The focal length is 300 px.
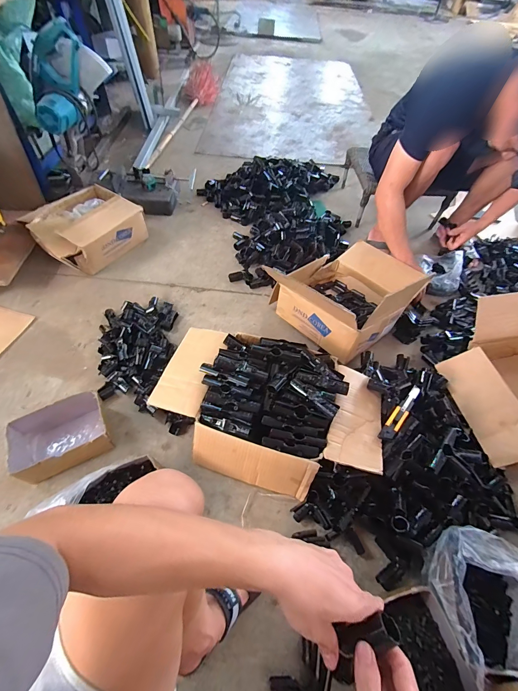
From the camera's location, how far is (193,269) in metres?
1.234

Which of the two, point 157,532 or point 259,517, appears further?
point 259,517

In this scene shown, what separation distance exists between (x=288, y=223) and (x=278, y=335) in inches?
21.43

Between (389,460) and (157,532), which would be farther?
(389,460)

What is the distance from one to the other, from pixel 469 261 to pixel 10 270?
1.859 metres

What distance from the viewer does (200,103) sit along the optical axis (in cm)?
228.5

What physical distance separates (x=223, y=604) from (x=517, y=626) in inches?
23.01

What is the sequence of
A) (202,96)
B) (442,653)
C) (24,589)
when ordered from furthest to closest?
(202,96) → (442,653) → (24,589)

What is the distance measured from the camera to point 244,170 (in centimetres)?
156.2

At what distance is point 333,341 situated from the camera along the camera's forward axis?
949 mm

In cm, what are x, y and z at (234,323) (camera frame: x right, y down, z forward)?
(-8.9, -8.1, 109.9)

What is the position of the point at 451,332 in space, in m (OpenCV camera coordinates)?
(0.691, -0.048, 1.092)

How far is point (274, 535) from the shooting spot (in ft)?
1.019

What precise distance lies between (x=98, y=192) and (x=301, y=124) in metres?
1.734

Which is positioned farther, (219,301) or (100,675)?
(219,301)

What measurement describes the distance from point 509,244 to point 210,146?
5.842 ft

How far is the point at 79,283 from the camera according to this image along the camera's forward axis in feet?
3.782

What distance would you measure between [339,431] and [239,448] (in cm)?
24.5

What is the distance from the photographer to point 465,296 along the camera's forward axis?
1.238m

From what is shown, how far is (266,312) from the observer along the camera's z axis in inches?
45.07

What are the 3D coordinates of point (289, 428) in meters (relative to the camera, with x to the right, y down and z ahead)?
(0.072, 0.194, 0.712)

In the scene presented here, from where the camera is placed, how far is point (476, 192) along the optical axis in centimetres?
123.3

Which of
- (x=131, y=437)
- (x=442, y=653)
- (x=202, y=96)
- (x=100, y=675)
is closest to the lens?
(x=100, y=675)
